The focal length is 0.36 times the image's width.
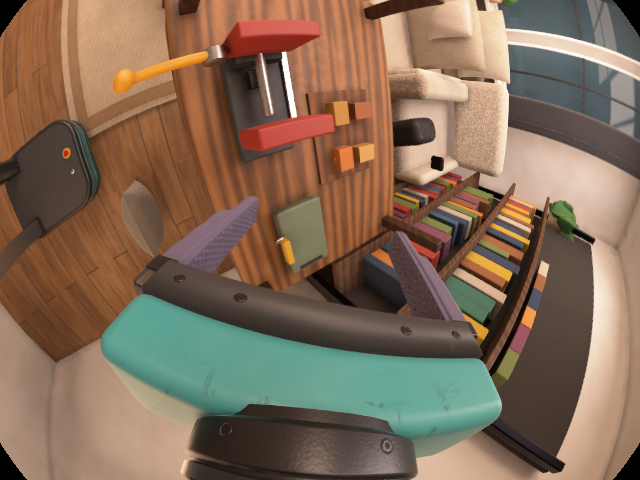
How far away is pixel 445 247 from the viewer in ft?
3.744

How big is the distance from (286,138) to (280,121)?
8.9cm

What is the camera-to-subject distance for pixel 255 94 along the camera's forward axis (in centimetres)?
49.8

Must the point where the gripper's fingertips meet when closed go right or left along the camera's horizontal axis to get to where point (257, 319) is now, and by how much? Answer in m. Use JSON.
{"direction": "left", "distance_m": 0.024}

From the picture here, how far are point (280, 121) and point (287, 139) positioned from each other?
8.9 centimetres

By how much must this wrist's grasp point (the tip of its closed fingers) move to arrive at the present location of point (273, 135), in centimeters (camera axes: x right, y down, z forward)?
(-9.4, -18.6, 19.0)

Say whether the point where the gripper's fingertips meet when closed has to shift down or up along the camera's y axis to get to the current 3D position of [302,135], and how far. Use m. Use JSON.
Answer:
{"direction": "up", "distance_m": 0.200}

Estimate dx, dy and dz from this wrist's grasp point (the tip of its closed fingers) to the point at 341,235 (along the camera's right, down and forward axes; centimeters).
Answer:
(8.6, -0.6, 75.5)

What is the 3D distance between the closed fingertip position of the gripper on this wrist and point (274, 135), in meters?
0.283

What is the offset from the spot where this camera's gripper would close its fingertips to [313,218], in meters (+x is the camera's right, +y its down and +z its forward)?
(-0.027, -0.059, 0.556)

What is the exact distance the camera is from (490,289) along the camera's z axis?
808mm

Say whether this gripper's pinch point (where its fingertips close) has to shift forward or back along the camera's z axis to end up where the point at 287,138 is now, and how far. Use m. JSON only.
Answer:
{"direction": "forward", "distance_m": 0.210}

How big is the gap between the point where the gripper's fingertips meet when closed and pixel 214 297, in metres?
0.149

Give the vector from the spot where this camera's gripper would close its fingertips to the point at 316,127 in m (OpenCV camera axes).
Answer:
(-0.012, -0.224, 0.234)

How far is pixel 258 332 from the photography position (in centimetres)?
6.2

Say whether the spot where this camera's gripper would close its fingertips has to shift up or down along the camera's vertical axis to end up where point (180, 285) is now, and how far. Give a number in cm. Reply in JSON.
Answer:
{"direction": "down", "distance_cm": 2.9}

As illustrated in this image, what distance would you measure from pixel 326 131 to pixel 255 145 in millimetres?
157

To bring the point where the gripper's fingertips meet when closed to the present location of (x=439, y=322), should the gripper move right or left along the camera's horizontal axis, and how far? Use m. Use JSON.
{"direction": "right", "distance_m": 0.044}

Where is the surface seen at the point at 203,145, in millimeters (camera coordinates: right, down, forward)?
(-308, -250, 515)

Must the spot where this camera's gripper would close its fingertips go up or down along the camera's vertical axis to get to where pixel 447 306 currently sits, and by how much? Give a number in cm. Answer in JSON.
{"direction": "down", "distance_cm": 5.0}
